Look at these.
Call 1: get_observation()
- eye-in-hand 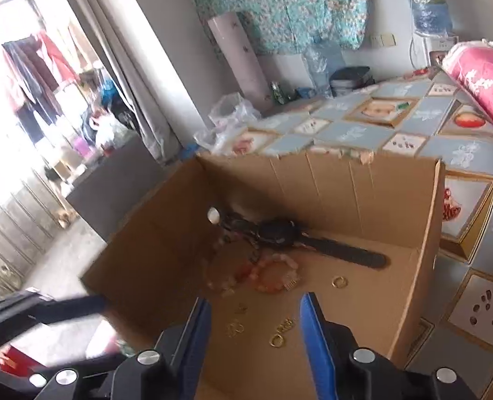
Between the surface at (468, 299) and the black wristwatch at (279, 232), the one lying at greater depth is the black wristwatch at (279, 232).
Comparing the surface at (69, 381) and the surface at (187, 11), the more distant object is the surface at (187, 11).
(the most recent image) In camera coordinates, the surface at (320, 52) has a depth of 1657 mm.
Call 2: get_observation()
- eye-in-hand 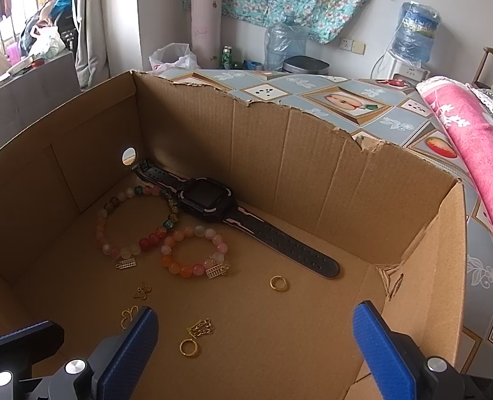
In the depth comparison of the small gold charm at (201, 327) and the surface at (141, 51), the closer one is the small gold charm at (201, 327).
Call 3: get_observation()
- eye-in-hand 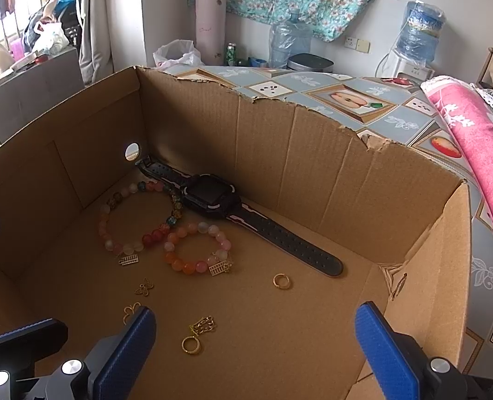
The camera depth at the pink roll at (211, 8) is 1544 mm.
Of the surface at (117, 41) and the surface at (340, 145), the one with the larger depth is the surface at (117, 41).
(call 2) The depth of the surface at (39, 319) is 185 mm.
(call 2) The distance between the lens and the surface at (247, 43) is 1856 mm.
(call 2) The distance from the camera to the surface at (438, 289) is 116 mm.
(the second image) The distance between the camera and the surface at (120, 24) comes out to 1375 mm.
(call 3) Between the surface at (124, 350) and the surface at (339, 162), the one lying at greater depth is the surface at (339, 162).
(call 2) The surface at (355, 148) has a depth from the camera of 191 mm.
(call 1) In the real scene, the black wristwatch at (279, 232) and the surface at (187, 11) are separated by 2042 mm, point to point.
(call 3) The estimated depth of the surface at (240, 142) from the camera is 249 mm.
